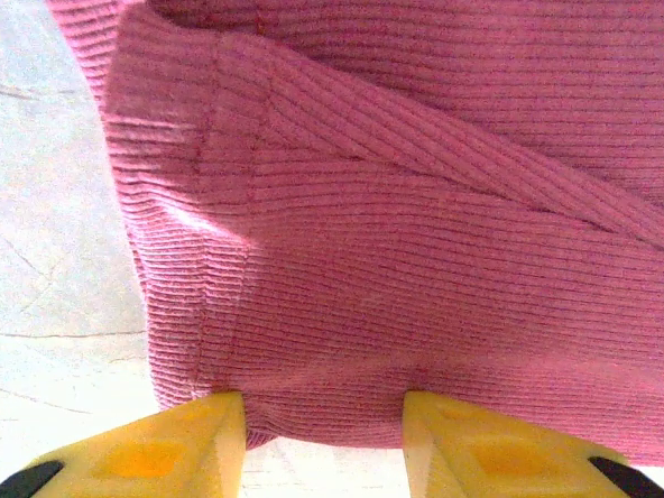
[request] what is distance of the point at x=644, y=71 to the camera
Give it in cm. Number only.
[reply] 6.5
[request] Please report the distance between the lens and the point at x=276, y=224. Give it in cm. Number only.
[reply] 6.9
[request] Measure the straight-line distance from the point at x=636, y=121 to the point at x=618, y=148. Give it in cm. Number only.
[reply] 0.4
